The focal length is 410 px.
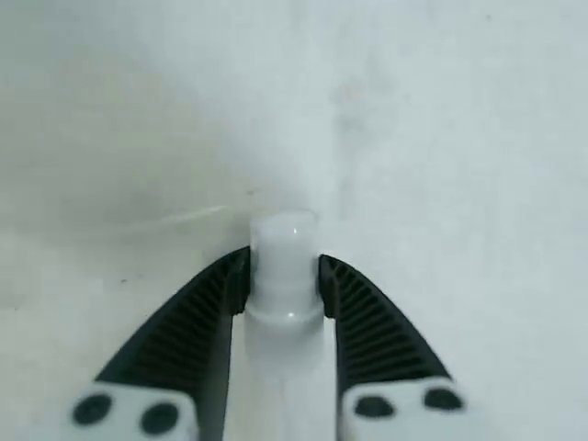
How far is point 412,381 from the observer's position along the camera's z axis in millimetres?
84

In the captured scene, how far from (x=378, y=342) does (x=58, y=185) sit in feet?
0.36

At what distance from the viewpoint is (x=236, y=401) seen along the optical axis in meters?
0.17

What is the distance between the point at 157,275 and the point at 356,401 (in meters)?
0.10

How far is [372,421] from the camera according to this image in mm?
73

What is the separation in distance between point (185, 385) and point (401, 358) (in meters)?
0.05

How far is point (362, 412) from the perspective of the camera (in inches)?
2.98

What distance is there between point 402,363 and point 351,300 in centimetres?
2.4

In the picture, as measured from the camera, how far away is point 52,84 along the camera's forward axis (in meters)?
0.12

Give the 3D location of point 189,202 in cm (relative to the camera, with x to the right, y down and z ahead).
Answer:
(-3.7, -0.6, 13.7)

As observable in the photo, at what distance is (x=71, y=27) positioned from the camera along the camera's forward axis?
0.379 feet

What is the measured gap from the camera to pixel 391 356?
0.304 ft

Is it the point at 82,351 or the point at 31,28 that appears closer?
the point at 31,28

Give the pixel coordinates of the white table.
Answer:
[441, 120]

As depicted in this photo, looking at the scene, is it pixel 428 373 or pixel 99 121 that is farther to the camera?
pixel 99 121

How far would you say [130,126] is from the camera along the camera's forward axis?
0.13 metres

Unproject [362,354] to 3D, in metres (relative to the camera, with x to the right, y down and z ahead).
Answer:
(0.014, 0.030, 0.094)
